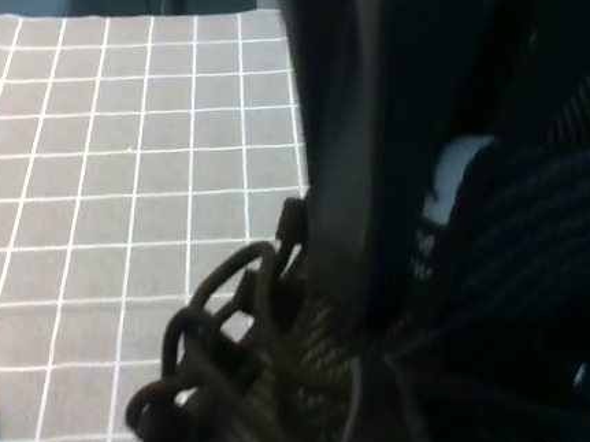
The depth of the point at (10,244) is 53.8 cm.
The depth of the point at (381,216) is 14.2 cm.
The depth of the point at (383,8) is 12.5 cm.
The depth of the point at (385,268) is 14.7 cm.
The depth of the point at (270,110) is 64.7 cm.
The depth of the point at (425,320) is 15.1 cm.
